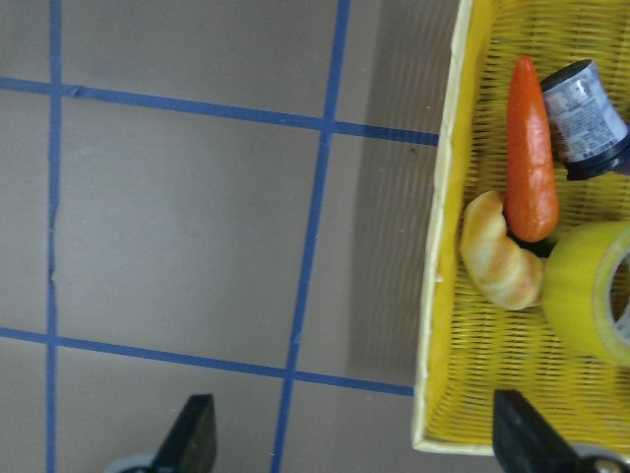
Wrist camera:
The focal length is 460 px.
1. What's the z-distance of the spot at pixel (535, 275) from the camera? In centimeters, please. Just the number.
37.0
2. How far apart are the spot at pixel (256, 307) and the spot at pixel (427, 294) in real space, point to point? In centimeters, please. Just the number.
16.8
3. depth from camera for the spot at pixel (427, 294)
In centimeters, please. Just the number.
35.1
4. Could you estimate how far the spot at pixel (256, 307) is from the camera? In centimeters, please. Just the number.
43.6
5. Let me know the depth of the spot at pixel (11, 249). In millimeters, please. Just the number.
434
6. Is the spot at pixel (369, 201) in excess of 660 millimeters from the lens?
No.
